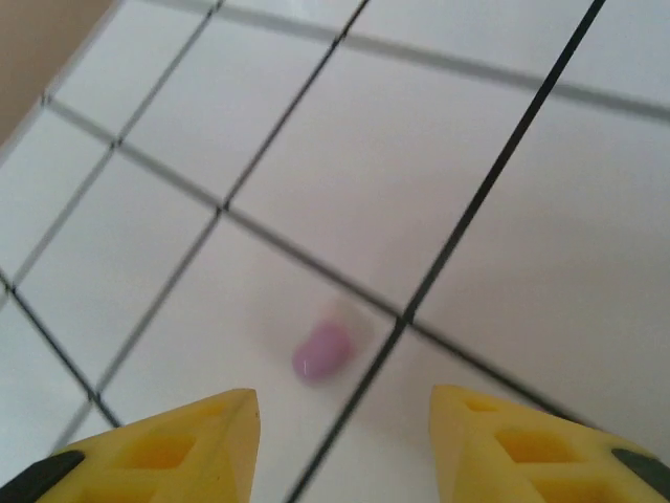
Q1. Which of these two is further from the camera: the spot at <523, 210>, point <237, 430>? Answer in JSON.
A1. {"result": "spot at <523, 210>"}

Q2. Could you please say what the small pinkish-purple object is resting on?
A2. A white surface with dark grid lines

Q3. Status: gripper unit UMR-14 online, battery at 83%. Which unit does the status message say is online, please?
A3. UMR-14

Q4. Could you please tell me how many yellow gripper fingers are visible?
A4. Two

Q5. What distance separates the spot at <523, 210> from the spot at <322, 351>? In centimeters, please. Answer in JSON.
A5. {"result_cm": 8.4}

Q6. Let me know the depth of the spot at <322, 351>. In centimeters, please. Answer in JSON.
A6. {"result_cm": 14.6}

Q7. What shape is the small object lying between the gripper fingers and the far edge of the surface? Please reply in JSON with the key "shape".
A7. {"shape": "oval"}

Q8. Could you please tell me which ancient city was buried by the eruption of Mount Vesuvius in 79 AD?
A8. The Roman city of Pompeii was buried by the eruption.

